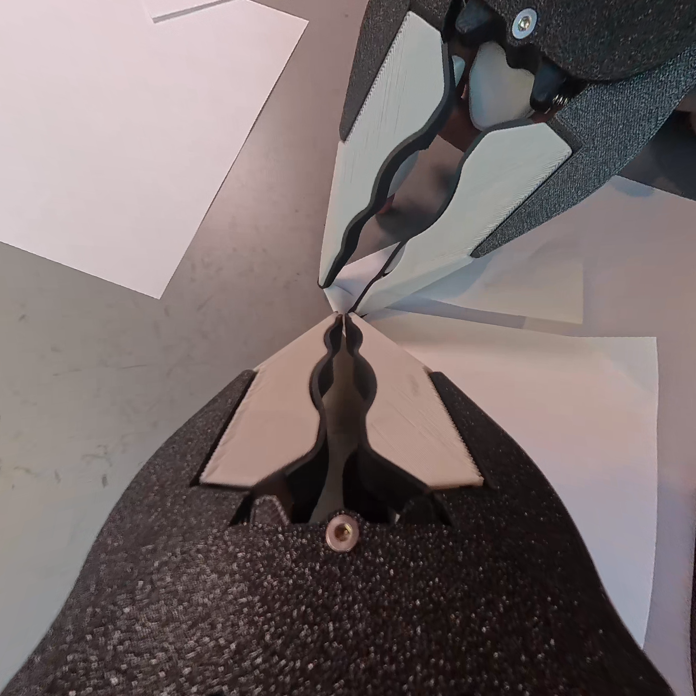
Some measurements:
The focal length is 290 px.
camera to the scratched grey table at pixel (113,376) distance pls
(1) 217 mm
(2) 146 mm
(2)
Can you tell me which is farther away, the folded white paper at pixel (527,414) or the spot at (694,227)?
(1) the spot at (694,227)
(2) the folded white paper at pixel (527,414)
(1)
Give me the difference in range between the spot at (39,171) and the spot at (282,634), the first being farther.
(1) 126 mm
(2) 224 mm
(1)
